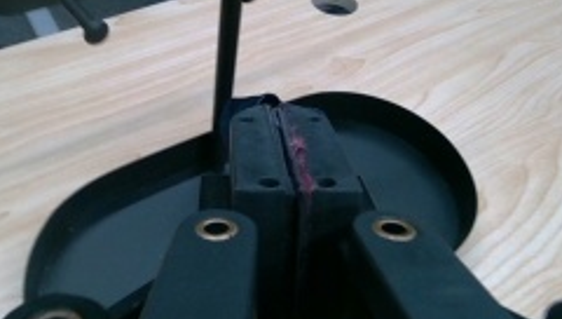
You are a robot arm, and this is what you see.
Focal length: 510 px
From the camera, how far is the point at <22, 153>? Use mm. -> 355 mm
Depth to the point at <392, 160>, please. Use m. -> 0.40 m
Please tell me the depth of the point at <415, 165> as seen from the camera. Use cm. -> 40 cm
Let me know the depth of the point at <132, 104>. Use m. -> 0.40 m
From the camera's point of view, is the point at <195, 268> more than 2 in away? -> yes
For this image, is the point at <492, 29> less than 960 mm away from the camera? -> yes
